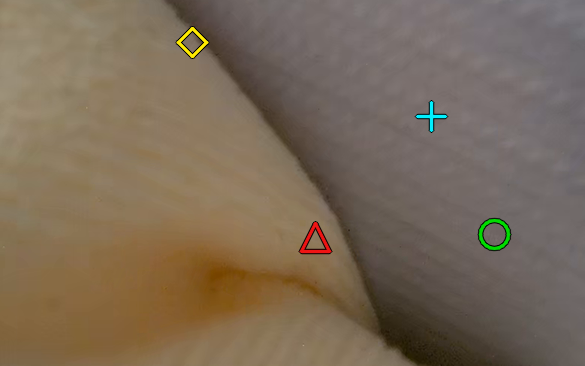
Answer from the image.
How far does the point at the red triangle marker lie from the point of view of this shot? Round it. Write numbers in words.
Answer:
Eight centimetres
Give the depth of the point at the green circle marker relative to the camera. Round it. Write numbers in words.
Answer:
Six centimetres
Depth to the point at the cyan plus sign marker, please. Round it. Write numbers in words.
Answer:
Five centimetres
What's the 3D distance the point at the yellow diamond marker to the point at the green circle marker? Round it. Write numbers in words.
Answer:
Five centimetres
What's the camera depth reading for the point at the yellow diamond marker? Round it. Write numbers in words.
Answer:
Seven centimetres
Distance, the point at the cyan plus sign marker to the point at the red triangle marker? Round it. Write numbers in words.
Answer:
Three centimetres
